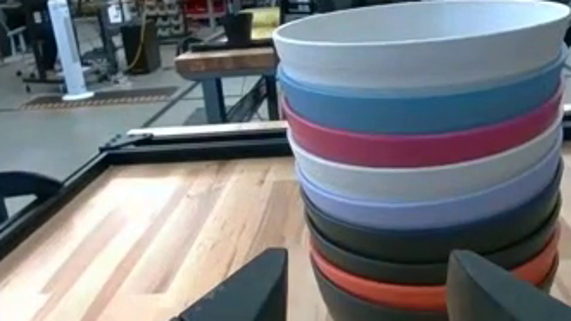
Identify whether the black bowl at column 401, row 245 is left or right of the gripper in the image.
right
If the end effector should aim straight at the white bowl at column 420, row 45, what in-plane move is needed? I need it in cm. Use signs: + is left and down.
(-2.8, -2.9)
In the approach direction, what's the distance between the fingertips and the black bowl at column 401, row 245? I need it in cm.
14.9
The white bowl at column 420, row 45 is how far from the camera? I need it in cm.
23.1
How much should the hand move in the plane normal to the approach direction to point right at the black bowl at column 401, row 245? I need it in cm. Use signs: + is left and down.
(-2.6, 6.7)
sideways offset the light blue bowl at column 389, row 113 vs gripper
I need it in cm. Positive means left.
-1.7
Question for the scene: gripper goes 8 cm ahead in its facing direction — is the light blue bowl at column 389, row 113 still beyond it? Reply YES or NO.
YES.
